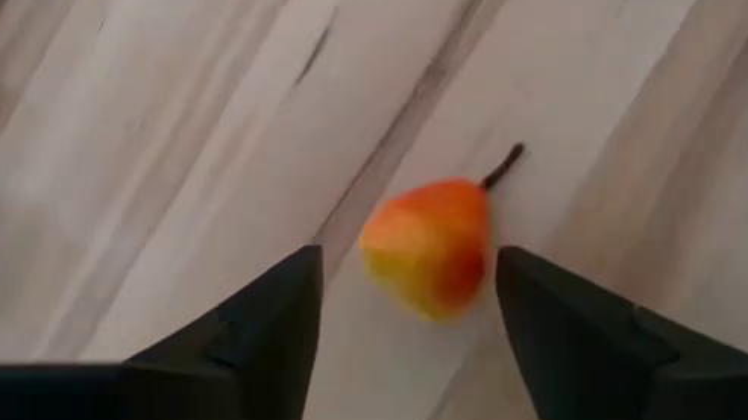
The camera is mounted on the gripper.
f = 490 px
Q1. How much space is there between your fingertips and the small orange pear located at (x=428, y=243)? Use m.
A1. About 0.008 meters.

